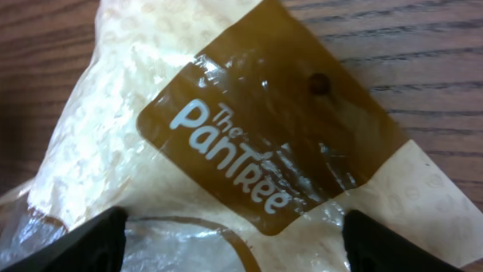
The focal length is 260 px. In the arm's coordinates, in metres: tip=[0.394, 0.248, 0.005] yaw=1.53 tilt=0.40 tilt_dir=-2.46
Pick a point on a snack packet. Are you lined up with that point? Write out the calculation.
Snack packet: at (224, 136)
Where the gripper would land: (242, 219)
Offset right in the picture ≈ -0.005 m
Offset up in the picture ≈ 0.032 m
Picture right, in the arm's axes = (cos(yaw), sin(yaw)) = (cos(1.53), sin(1.53)) = (0.041, 0.999)
Picture up, in the arm's axes = (-sin(yaw), cos(yaw)) = (-0.999, 0.041)
Move = offset right * picture right + offset up * picture up = -0.005 * (0.041, 0.999) + 0.032 * (-0.999, 0.041) = (-0.032, -0.004) m
New position = tip + move = (0.394, 0.248) + (-0.032, -0.004) = (0.362, 0.244) m
Length of the move = sqrt((-0.032)^2 + (-0.004)^2) = 0.032 m
Lined up (within 0.02 m)? 0.032 >= 0.02, so no
